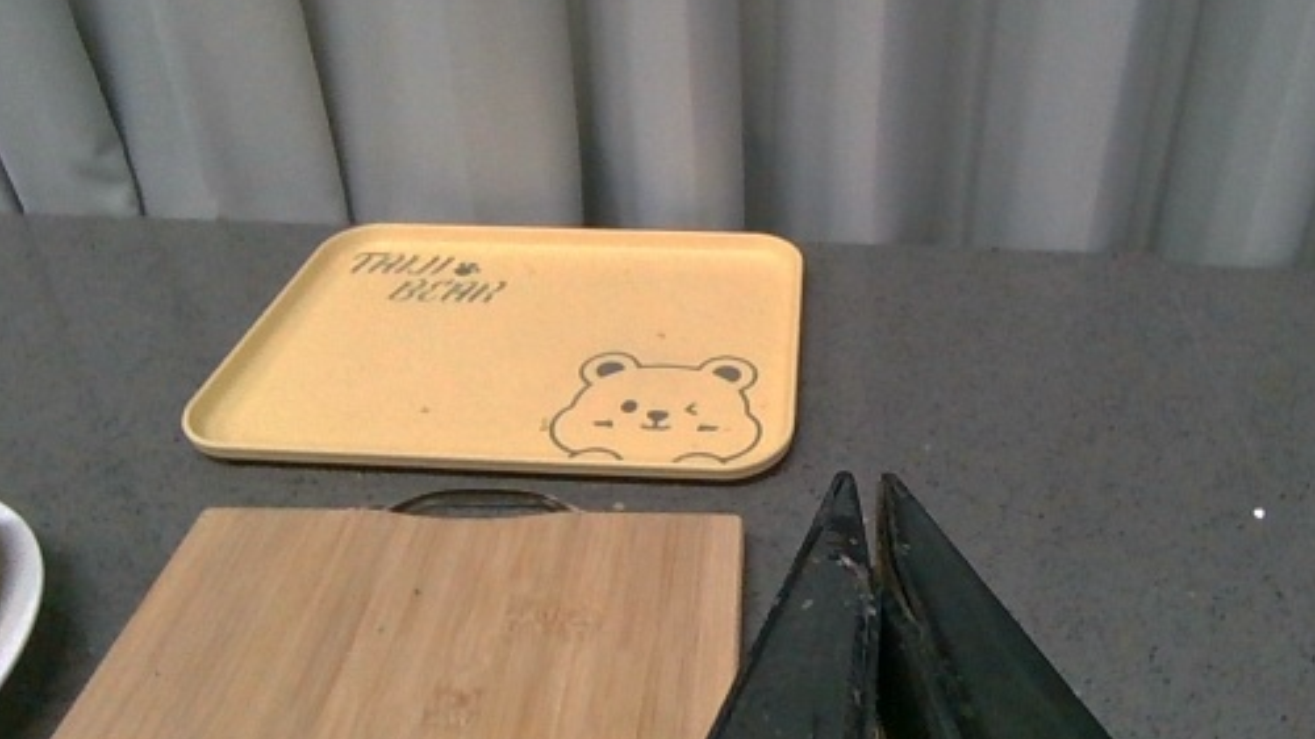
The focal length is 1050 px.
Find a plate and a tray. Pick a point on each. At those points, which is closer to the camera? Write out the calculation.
Plate: at (17, 579), depth ≈ 40.5 cm
Tray: at (419, 345), depth ≈ 60.4 cm
Compare the depths: 40.5 < 60.4
Answer: plate
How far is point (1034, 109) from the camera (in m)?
0.673
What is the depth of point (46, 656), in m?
0.412
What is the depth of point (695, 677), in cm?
37.7
